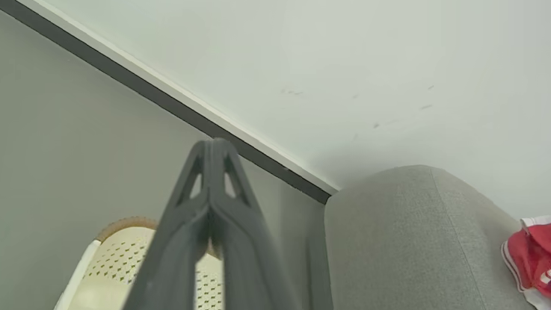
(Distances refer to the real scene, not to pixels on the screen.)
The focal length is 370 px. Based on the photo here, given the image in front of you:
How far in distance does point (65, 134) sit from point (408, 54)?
24.46 inches

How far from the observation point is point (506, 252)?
59.5 centimetres

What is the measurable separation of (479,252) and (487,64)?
341 millimetres

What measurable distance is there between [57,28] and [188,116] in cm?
30.9

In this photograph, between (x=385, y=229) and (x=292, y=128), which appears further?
(x=292, y=128)

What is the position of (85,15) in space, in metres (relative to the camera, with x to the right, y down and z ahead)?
(-0.340, -0.256, 0.595)

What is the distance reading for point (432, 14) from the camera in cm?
63.6

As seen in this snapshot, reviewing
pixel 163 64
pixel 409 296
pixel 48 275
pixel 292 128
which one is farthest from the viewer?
pixel 292 128

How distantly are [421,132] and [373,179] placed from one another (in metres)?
0.17

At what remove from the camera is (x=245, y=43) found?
0.66m

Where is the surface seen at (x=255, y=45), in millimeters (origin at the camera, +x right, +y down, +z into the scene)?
(-35, -202, 658)

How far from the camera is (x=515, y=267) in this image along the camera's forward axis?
1.863 feet

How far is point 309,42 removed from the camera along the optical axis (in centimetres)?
66.0

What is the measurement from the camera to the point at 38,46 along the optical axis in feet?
1.96

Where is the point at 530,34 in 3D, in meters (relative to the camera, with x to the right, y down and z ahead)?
(0.429, -0.205, 0.668)

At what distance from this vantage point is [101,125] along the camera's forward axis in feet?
2.04

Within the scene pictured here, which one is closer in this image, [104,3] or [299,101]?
[104,3]

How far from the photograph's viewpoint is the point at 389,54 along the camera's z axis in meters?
0.68

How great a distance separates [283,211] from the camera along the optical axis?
85.4 centimetres

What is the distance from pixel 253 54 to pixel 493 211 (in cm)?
50.2

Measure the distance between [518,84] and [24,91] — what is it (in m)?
0.89

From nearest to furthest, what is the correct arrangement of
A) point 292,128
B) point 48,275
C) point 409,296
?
1. point 48,275
2. point 409,296
3. point 292,128
